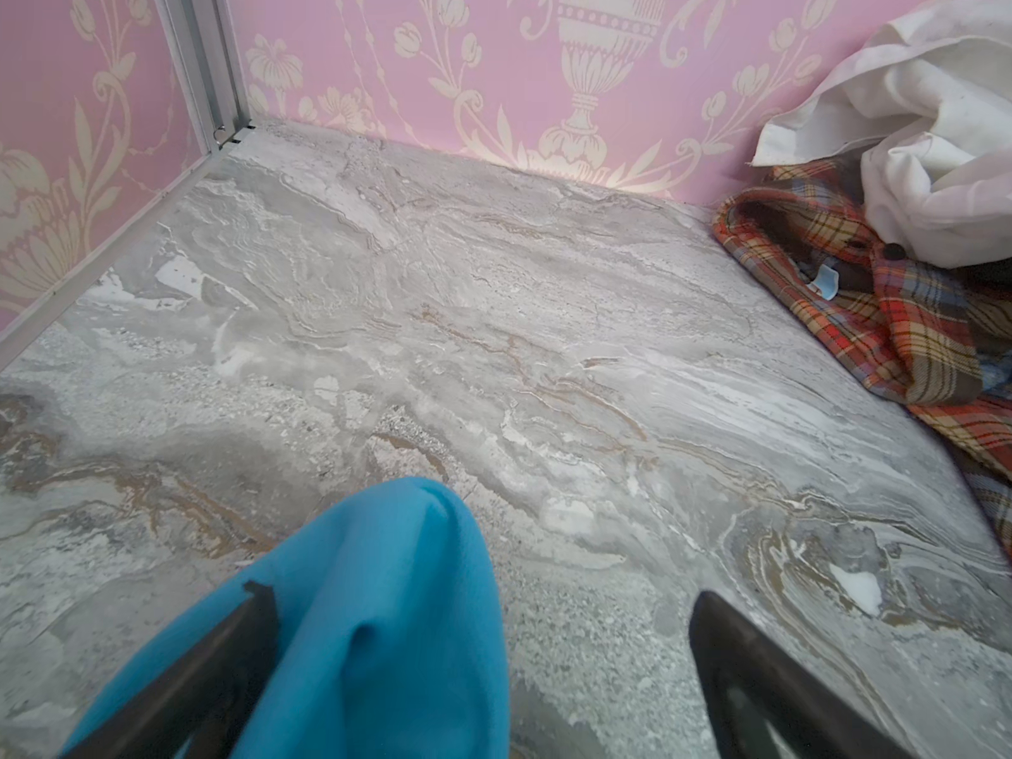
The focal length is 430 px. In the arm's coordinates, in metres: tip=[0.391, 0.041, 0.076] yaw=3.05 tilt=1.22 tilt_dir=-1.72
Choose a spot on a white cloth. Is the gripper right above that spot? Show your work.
White cloth: at (970, 80)
Going straight down, the gripper lands at: (447, 677)
Offset right in the picture ≈ 0.313 m
Offset up in the picture ≈ 0.290 m
Picture right, in the arm's axes = (cos(yaw), sin(yaw)) = (cos(3.05), sin(3.05)) = (-0.996, 0.091)
Picture up, in the arm's axes = (-sin(yaw), cos(yaw)) = (-0.091, -0.996)
Move = offset right × picture right + offset up × picture up = 0.313 × (-0.996, 0.091) + 0.290 × (-0.091, -0.996) = (-0.338, -0.260) m
Target = tip + move = (0.391, 0.041) + (-0.338, -0.260) = (0.053, -0.219) m
Distance to move = √((-0.338)² + (-0.260)²) = 0.426 m
Lined up (within 0.02 m)? 0.426 ≥ 0.02, so no
